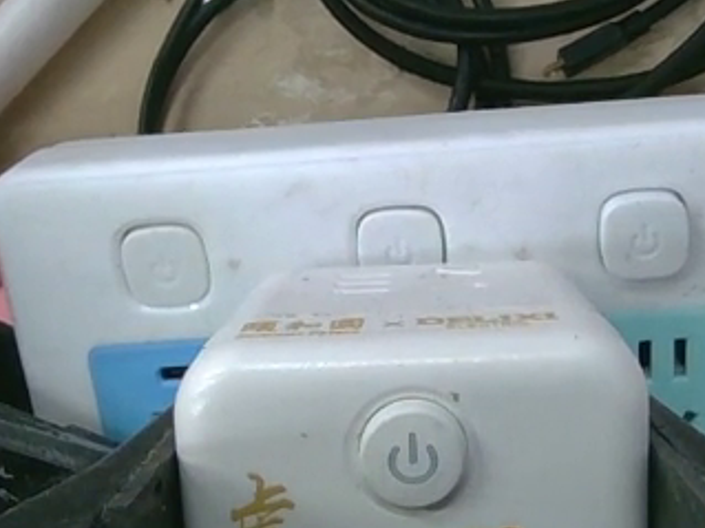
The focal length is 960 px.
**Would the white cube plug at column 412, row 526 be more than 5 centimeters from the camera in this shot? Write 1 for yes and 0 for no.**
1

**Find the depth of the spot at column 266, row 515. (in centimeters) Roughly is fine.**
About 11 centimeters.

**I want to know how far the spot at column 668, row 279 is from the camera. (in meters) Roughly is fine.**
About 0.16 meters.

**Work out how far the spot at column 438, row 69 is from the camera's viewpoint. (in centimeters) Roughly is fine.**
About 29 centimeters.

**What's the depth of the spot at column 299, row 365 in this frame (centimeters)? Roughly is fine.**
About 11 centimeters.

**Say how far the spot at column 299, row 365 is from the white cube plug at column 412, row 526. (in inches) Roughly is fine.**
About 1 inch.

